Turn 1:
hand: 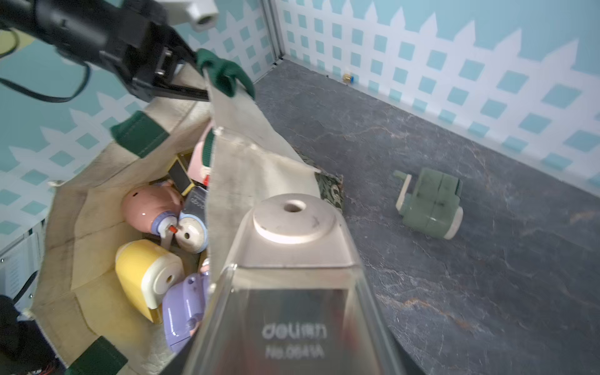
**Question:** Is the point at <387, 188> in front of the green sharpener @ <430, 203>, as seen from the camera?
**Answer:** No.

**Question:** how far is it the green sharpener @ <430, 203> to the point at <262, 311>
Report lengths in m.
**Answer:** 0.312 m.

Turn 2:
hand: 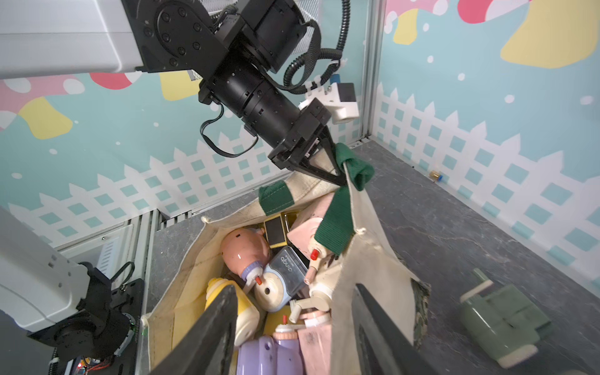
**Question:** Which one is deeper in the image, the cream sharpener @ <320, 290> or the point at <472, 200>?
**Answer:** The point at <472, 200>.

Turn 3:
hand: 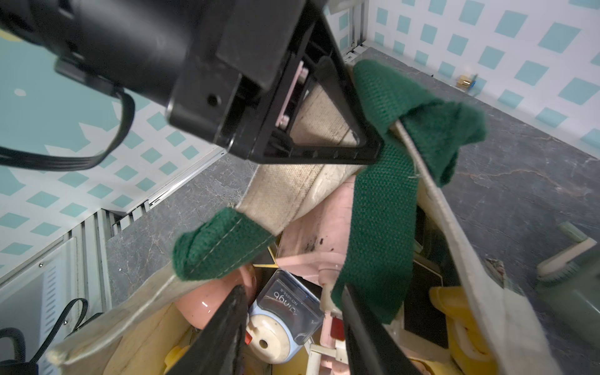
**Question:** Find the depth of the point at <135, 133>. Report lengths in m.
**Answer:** 0.410 m.

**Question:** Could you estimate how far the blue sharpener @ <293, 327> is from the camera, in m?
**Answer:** 0.182 m.

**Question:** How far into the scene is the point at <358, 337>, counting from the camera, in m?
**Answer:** 0.070 m.

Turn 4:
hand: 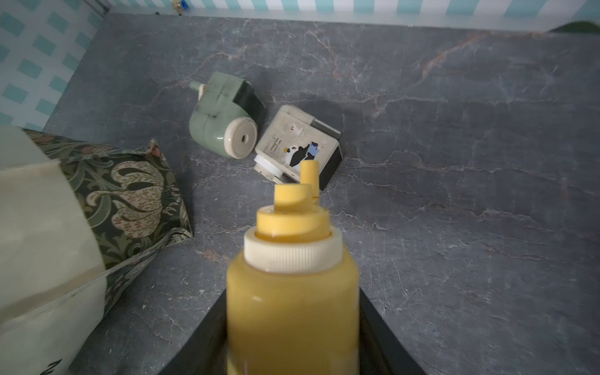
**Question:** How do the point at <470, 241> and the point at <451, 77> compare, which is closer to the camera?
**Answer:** The point at <470, 241>.

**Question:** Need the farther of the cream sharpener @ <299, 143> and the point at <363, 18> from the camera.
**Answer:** The point at <363, 18>.

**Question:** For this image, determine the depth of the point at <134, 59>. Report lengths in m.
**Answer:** 0.416 m.

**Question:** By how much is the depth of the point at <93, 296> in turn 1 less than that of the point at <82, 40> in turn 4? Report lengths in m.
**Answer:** 0.293 m.

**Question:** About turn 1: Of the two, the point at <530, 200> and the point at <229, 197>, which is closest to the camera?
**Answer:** The point at <229, 197>.

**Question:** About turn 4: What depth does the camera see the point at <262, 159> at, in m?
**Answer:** 0.230 m.

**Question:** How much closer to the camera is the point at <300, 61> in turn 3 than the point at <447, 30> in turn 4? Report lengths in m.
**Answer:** 0.168 m.

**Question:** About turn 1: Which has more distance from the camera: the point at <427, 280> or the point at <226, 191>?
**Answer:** The point at <427, 280>.

